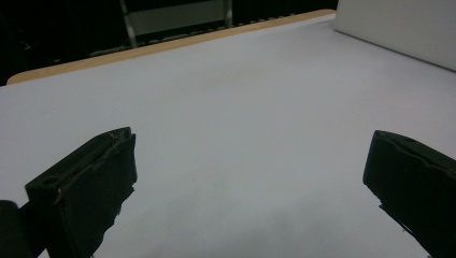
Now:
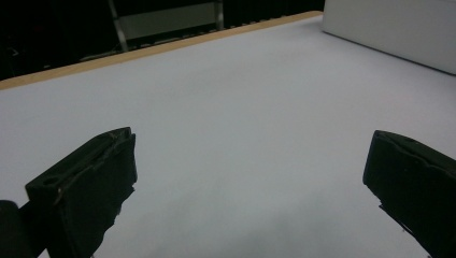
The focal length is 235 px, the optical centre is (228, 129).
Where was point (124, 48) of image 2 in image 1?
[133, 44]
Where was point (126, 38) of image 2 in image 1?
[135, 33]
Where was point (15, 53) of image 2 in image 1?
[27, 46]
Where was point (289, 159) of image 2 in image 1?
[298, 160]
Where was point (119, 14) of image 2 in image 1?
[129, 10]
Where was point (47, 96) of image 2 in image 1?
[58, 90]
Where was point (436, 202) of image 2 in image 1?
on the gripper
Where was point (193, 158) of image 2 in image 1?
[200, 156]
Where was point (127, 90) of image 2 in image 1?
[136, 86]
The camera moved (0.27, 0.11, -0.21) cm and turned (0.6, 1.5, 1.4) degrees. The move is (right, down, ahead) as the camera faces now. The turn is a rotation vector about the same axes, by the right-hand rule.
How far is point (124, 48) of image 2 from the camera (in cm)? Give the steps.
In image 1: (133, 44)
Lens distortion: small
With the camera's turn undone = (133, 44) rotated by (-0.6, -1.5, -1.4) degrees = (124, 48)
Parallax in x = 124 - 124 = 0 px, too small to triangulate
Depth by eye ~ 161.9 cm
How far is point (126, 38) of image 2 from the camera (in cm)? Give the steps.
In image 1: (135, 33)
Lens distortion: small
With the camera's turn undone = (135, 33) rotated by (-0.6, -1.5, -1.4) degrees = (126, 37)
Parallax in y = 37 - 38 = -1 px, too small to triangulate
Depth by eye ~ 163.0 cm
